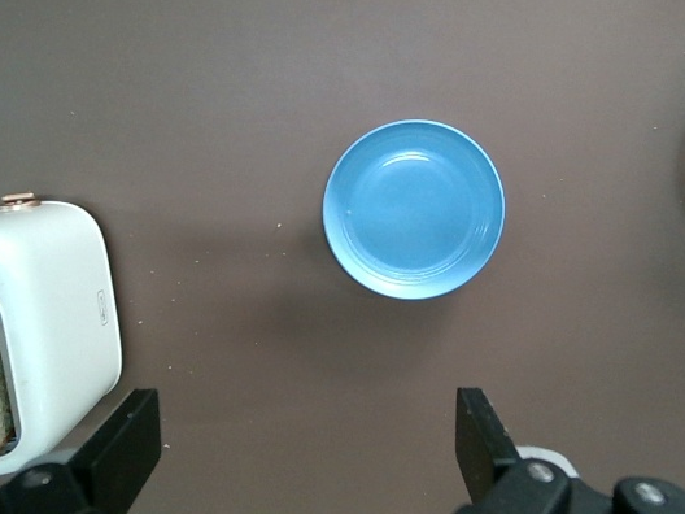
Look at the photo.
Checking: how far is the blue plate from my camera right now? Give it in mm. Answer in JSON.
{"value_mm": 568}
In the real world, how wide is the blue plate? Give it in mm. Answer in JSON.
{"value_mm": 199}
Looking at this photo, what's the depth of the toaster? Give it in mm. Answer in JSON.
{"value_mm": 426}
how far apart the blue plate at [411, 210] and the toaster at [34, 321]
Give it in mm. Answer in JSON.
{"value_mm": 381}
